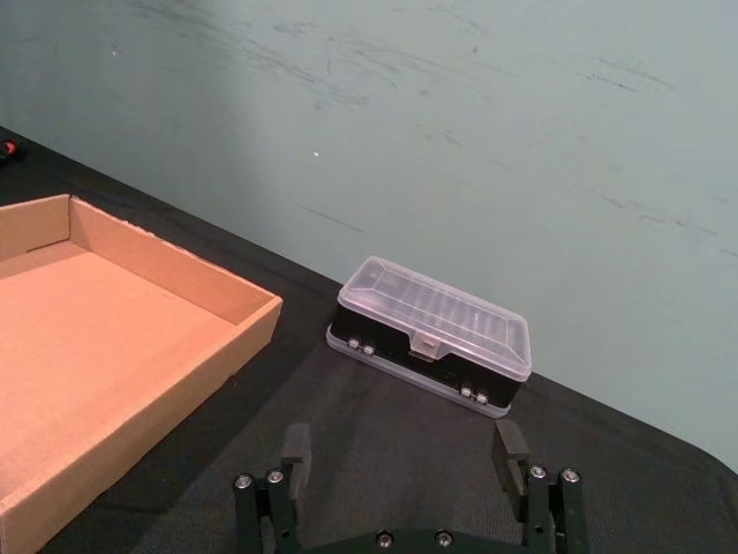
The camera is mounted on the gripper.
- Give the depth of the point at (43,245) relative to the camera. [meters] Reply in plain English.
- The depth of the point at (43,245) is 0.352 m.
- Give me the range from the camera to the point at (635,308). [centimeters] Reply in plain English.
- The camera is separated from the point at (635,308) by 61.7 cm.
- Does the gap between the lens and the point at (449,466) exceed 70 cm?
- no
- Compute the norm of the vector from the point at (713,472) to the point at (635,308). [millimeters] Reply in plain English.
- The estimated distance from the point at (635,308) to the point at (713,472) is 277 mm.
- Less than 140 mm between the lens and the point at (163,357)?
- no
